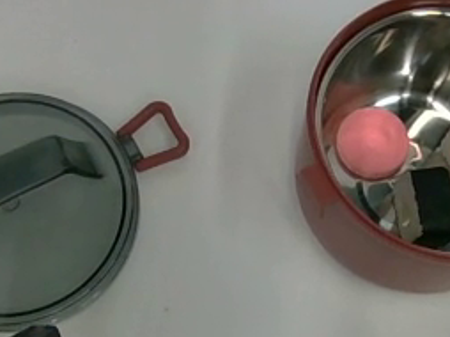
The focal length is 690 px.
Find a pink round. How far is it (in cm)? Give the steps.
Position in the image: (371, 142)
Edges: (335, 143), (410, 143)
Apparent size = 410 - 335 = 75 px
Real size ~ 4.6 cm
Distance from the camera = focal length * real size / apparent size = 690 * 4.6 / 75 = 42.3 cm
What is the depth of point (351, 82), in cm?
38.7
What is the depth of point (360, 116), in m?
0.422
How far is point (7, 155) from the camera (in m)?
0.369
